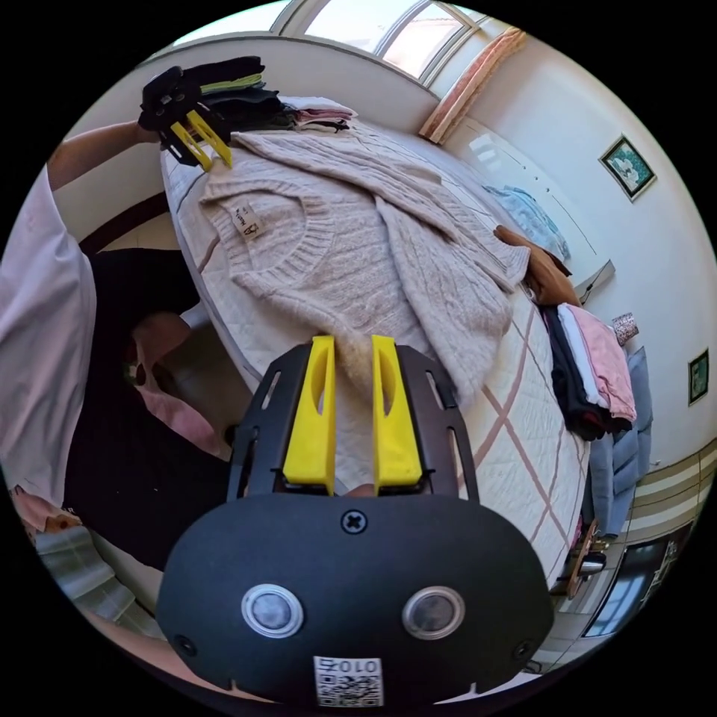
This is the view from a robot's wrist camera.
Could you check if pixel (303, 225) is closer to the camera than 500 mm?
Yep

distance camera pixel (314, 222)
Pixel (314, 222) sits about 209 mm away.

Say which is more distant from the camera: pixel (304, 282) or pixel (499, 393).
The farther one is pixel (499, 393).

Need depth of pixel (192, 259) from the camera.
Maybe 226 mm.

